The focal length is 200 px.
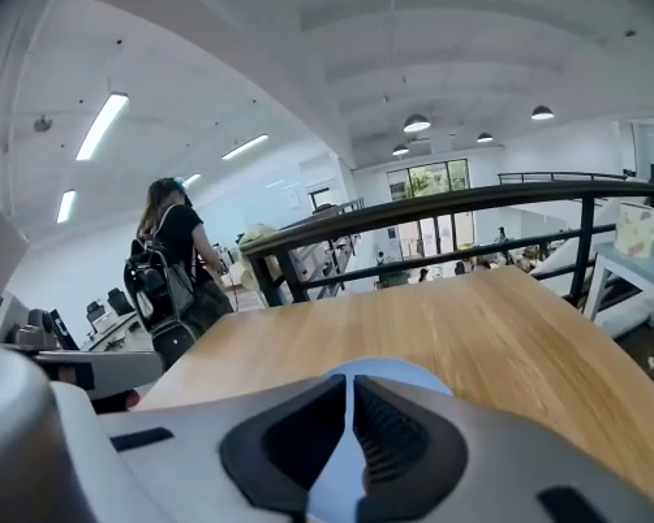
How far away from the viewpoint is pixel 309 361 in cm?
41.3

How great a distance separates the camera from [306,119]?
224.5cm

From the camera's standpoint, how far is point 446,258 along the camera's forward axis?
661 mm

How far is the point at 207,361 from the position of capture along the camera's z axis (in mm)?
525

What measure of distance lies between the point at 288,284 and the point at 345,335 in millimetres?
447

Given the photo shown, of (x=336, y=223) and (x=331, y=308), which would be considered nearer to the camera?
(x=331, y=308)

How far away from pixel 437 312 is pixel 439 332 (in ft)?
0.234

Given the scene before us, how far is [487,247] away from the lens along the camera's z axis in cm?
60.5

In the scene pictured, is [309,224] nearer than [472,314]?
No

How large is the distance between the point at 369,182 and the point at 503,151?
4799 millimetres

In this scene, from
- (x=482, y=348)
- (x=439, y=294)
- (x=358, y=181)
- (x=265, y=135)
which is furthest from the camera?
(x=358, y=181)

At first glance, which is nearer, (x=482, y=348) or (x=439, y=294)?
(x=482, y=348)

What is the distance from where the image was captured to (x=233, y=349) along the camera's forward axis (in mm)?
549

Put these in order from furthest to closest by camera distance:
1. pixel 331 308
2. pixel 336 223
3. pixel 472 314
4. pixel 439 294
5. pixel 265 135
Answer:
pixel 265 135 > pixel 336 223 > pixel 331 308 > pixel 439 294 > pixel 472 314

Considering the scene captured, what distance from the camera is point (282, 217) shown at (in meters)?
5.333

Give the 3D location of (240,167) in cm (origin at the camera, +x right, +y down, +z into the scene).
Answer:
(-243.9, -264.6, 511.2)

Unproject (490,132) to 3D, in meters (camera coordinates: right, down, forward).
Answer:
(4.905, -4.244, 4.318)

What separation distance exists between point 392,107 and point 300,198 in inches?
133.06

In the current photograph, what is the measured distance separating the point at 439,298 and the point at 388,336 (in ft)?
0.633

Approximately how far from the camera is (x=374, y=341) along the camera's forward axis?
40.8 cm

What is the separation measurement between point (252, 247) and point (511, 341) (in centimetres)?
88.9

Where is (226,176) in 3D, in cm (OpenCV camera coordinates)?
(-293.1, -248.1, 525.8)

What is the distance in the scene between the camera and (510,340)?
0.855 ft
